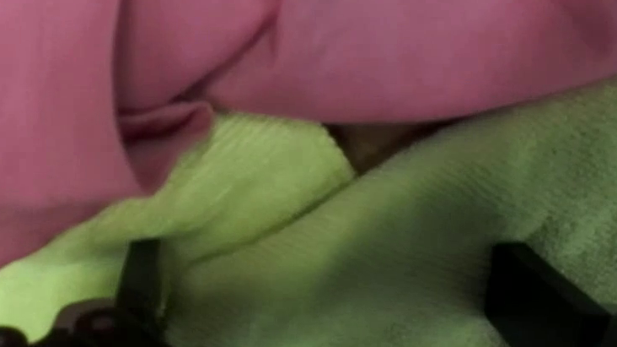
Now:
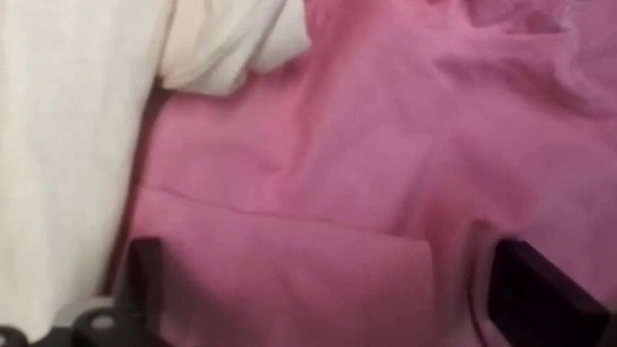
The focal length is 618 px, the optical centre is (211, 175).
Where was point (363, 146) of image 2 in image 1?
out of view
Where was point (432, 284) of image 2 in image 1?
moved
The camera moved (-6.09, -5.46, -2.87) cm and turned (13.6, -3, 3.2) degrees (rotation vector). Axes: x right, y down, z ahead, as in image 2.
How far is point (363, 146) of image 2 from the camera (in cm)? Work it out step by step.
Match in image 1: out of view, so can't triangulate
Depth: about 15.6 cm
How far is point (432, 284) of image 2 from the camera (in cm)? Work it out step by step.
Match in image 1: it moved, so can't triangulate
Depth: about 15.1 cm
